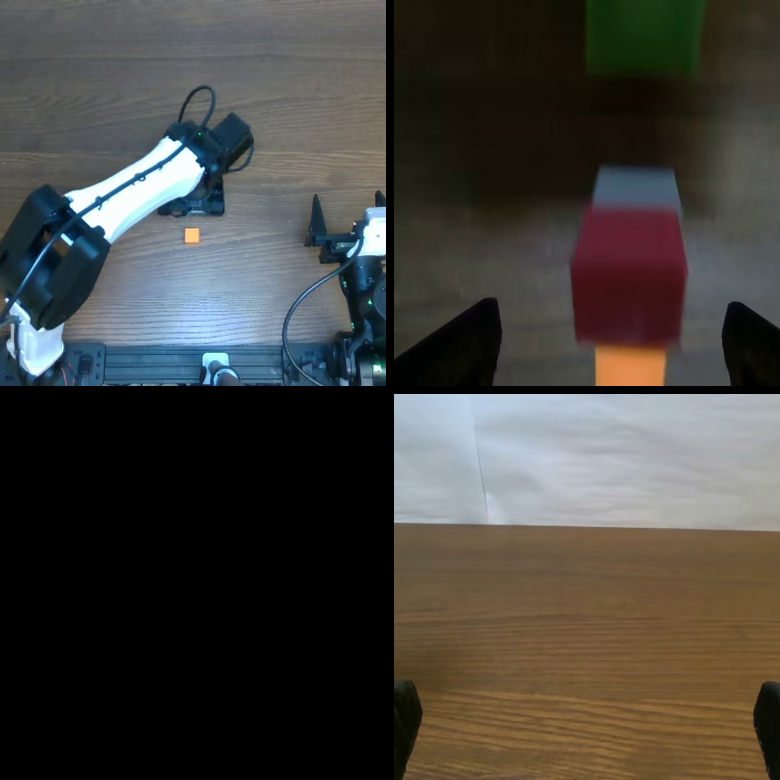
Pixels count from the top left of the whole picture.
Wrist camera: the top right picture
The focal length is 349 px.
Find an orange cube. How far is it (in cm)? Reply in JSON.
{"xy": [631, 368], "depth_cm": 12.2}
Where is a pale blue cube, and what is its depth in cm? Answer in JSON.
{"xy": [636, 190], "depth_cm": 10.6}
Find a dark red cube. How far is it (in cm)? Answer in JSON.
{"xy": [628, 281], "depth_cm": 7.5}
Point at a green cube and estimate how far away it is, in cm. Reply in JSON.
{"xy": [644, 38], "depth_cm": 8.0}
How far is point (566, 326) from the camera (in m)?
0.154
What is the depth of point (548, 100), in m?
0.113
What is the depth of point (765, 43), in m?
0.101
